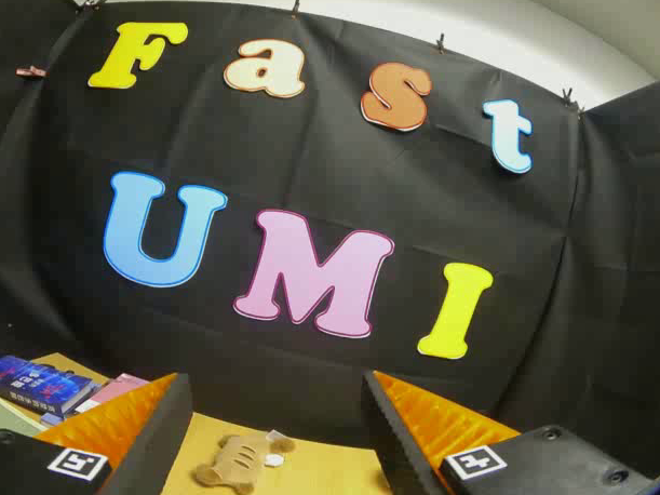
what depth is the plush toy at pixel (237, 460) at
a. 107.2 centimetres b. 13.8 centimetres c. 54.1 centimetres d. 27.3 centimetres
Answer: c
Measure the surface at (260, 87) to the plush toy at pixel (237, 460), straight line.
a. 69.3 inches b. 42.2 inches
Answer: b
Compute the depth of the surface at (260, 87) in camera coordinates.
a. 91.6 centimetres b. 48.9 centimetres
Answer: a
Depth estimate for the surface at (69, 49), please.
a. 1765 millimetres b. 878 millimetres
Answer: b
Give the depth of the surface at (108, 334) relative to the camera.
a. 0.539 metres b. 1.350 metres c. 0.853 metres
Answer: c
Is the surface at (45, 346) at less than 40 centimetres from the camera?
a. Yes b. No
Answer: b
